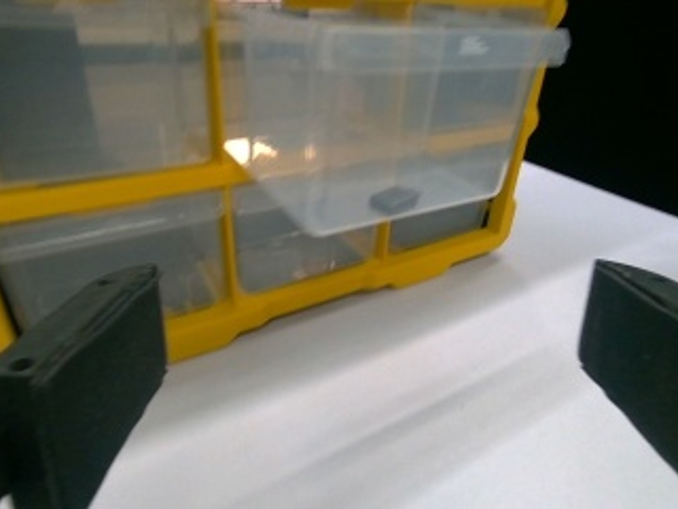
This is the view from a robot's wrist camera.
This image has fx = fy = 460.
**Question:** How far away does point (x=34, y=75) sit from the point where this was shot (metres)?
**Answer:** Depth: 0.191 metres.

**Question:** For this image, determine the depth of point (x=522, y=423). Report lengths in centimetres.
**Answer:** About 25.9 centimetres.

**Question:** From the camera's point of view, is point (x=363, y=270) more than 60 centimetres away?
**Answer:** Nope.

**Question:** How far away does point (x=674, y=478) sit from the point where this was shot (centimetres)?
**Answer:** 23.4 centimetres.

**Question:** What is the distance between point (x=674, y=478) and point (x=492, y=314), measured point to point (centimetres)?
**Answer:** It comes to 14.1 centimetres.

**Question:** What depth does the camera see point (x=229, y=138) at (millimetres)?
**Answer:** Approximately 249 millimetres.

